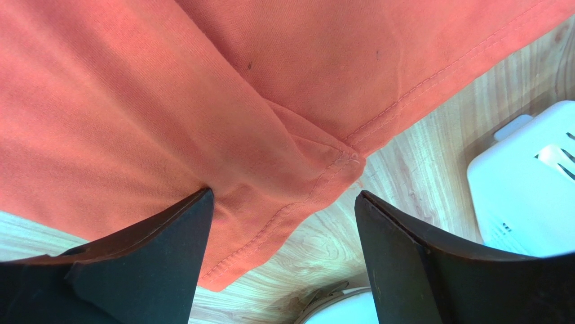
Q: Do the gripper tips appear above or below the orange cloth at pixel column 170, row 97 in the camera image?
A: below
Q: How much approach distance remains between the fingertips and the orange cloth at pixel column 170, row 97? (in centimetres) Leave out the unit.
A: 0.9
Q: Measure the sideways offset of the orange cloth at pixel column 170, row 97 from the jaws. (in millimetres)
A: left: 43
